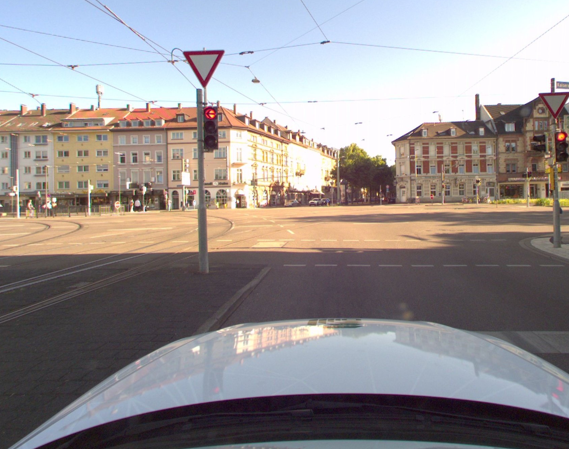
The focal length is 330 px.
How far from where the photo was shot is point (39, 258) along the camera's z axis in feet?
30.5

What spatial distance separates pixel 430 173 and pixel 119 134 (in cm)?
5557

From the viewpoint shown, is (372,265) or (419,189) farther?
(419,189)

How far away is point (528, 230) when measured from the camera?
11.7m

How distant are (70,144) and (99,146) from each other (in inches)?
199

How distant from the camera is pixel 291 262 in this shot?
24.2 feet

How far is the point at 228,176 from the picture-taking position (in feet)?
195

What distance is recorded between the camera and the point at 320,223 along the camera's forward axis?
55.8 feet

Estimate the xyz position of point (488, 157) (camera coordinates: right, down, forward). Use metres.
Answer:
(35.51, -11.35, 51.59)

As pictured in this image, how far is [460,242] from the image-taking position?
375 inches

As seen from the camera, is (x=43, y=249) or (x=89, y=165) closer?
(x=43, y=249)

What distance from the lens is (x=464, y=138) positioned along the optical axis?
51886mm

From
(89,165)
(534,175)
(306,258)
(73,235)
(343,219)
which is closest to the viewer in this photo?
(306,258)

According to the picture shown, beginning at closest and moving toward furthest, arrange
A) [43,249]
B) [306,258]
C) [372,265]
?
[372,265], [306,258], [43,249]

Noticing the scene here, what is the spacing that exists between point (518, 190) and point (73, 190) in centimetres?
7865

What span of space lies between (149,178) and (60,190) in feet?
52.6

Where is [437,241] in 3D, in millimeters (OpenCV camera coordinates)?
(4829, 550, 9760)

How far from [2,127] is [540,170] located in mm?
95472

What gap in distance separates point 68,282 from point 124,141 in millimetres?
62582

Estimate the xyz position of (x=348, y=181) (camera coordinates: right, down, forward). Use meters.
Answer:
(14.57, -9.58, 71.32)

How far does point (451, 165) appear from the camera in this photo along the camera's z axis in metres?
53.1

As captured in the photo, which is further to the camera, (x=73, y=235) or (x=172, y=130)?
(x=172, y=130)

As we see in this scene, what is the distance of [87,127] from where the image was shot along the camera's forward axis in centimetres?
6263
